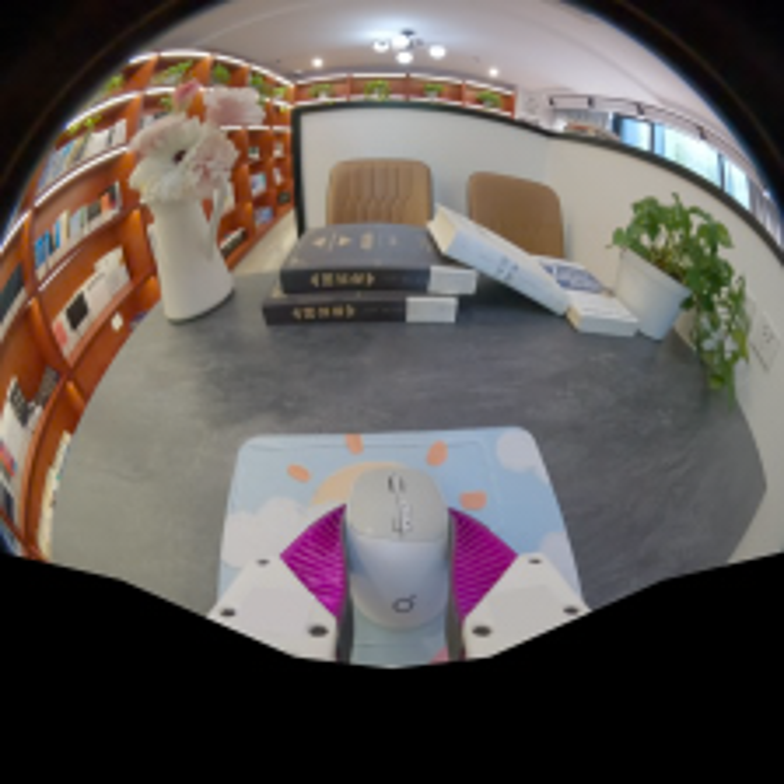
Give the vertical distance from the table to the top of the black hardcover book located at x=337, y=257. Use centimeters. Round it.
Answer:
About 7 centimeters.
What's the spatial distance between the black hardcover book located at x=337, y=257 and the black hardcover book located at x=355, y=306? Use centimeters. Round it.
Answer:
About 7 centimeters.
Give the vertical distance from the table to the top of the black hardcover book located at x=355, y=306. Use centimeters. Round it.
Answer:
About 3 centimeters.
